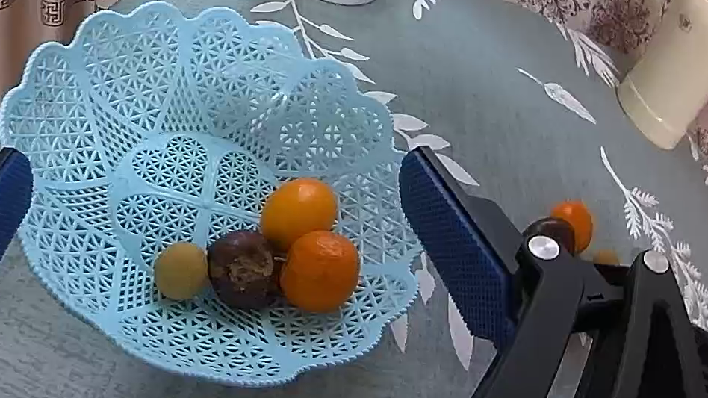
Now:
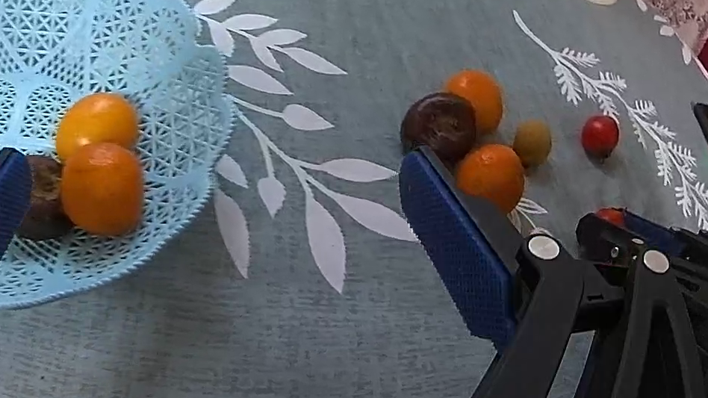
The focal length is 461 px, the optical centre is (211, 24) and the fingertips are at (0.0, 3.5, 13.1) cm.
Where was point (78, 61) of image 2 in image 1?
[267, 134]
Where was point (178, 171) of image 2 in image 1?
[370, 259]
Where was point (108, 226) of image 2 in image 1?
[320, 307]
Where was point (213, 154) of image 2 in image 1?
[411, 252]
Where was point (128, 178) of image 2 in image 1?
[346, 267]
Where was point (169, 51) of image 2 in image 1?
[363, 146]
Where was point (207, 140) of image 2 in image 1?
[402, 238]
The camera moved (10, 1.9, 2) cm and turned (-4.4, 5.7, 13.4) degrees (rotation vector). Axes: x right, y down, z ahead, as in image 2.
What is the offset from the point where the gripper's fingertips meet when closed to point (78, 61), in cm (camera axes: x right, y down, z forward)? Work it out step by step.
Match in image 1: (267, 134)
Lens distortion: small
Without the rotation = (267, 134) rotated by (4.4, -5.7, -13.4) degrees = (240, 86)
Shift in x = 240 − 78 = 162 px
Pixels from centre = 240 − 211 = 29 px
Depth = (focal length × move right − pixels from centre × move ahead) ÷ shift = (461 × 10 − 29 × 2) ÷ 162 = (4610 − 58) ÷ 162 = 4552 ÷ 162 = 28.1 cm
Right of the camera ≈ -8.3 cm
Down from the camera ≈ 2.3 cm
Offset = (right, down, depth) − fingertips = (-8.3, 2.3, 28.1) − (0.0, 3.5, 13.1) = (-8.3, -1.2, 15.0) cm
Between the fingers? no
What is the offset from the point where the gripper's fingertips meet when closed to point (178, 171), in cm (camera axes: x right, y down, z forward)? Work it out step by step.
Match in image 1: (370, 259)
Lens distortion: too large to triangulate
Depth ≈ 20.0 cm
Right of the camera ≈ -1.5 cm
Down from the camera ≈ 6.6 cm
Offset = (right, down, depth) − fingertips = (-1.5, 6.6, 20.0) − (0.0, 3.5, 13.1) = (-1.5, 3.1, 6.9) cm
Between the fingers? no
